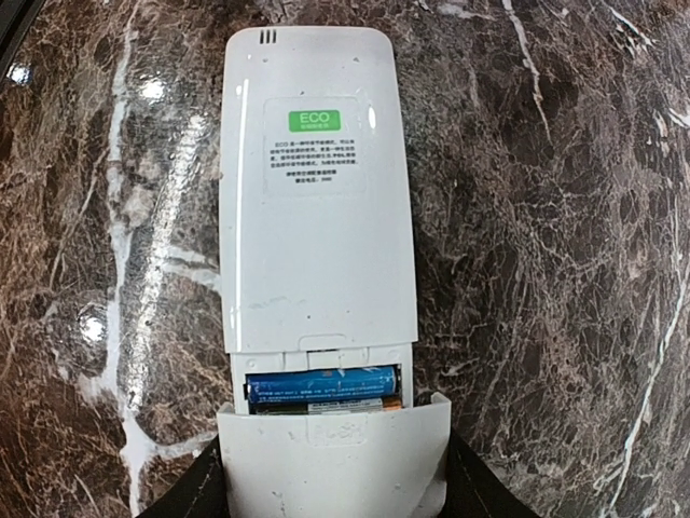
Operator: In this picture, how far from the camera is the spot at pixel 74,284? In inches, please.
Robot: 4.2 inches from the camera.
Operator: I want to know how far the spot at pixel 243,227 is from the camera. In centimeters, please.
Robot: The spot at pixel 243,227 sits about 9.7 centimeters away.
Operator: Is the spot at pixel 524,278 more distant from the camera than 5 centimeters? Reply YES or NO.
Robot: YES
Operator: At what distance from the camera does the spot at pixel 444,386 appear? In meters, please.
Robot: I'd say 0.118 meters.
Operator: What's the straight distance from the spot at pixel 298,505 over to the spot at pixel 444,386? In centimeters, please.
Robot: That's roughly 6.6 centimeters.
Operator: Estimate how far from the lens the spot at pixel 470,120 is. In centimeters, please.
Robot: About 12.6 centimeters from the camera.
